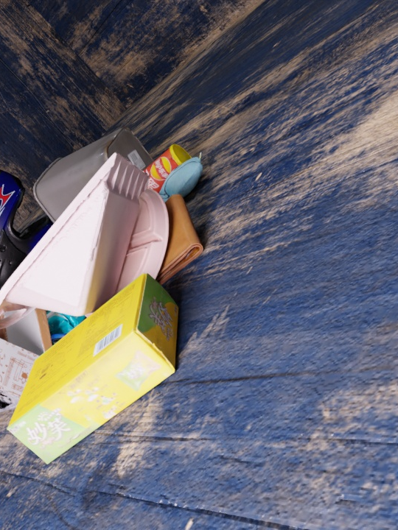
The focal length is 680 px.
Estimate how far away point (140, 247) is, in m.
1.035
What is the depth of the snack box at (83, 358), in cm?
81.9
